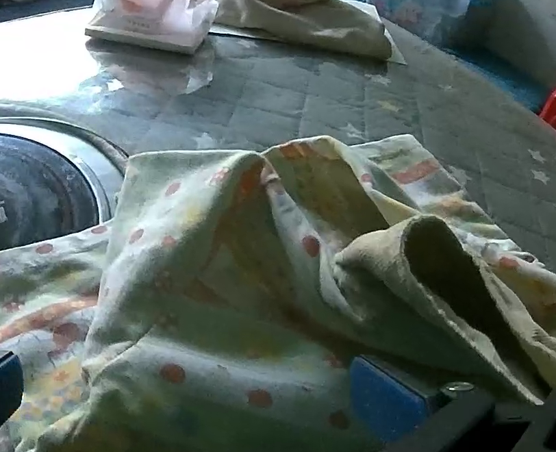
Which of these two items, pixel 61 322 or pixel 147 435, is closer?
pixel 147 435

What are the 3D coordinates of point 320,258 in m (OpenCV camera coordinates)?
(0.018, 0.014, 0.216)

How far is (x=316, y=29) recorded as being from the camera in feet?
1.79

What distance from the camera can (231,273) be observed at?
23.1 cm

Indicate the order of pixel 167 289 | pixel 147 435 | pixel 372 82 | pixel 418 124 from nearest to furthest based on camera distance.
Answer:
pixel 147 435, pixel 167 289, pixel 418 124, pixel 372 82

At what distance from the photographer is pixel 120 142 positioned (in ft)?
1.16

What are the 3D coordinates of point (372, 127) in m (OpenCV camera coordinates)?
(0.082, -0.084, 0.429)

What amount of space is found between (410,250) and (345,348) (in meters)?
0.07

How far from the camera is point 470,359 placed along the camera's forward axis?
0.470 ft

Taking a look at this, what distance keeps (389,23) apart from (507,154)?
1.010ft

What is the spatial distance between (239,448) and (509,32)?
5.823ft

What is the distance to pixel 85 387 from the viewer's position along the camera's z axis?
0.671 feet

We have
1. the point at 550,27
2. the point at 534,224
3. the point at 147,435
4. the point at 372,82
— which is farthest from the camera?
the point at 550,27

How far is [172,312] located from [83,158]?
17.9cm

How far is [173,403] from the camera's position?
182mm

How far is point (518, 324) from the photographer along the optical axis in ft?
0.54

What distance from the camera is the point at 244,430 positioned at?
186 mm

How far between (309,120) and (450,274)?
0.27 m

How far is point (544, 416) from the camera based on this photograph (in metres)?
0.09

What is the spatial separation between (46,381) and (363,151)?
0.27 m

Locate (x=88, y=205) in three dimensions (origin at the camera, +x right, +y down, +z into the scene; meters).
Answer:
(-0.117, -0.013, 0.302)

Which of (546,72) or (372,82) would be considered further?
(546,72)

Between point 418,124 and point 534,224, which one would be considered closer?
point 534,224
